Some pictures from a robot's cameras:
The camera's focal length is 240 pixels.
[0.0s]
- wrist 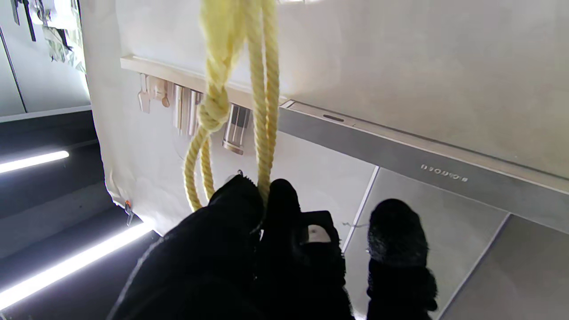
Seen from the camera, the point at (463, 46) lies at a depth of 10.9 inches.
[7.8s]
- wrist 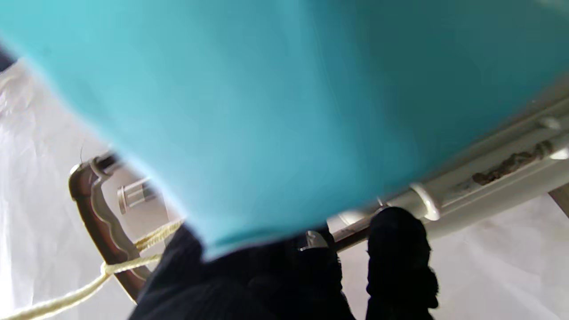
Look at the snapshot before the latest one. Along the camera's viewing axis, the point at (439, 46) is 11.4 inches out.
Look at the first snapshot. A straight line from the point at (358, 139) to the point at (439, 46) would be 5.7 inches long.
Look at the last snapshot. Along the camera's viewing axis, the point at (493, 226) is 13.2 inches out.
